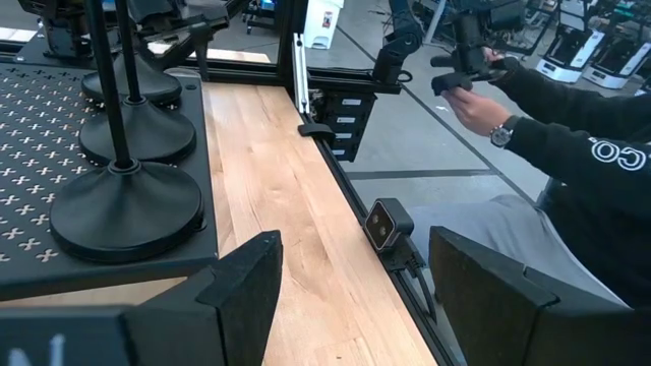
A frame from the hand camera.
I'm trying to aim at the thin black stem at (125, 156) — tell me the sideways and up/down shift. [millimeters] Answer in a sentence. It needs 105 mm left and 16 mm up.
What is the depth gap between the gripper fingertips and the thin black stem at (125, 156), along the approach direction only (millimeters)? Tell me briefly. About 51 mm, forward only.
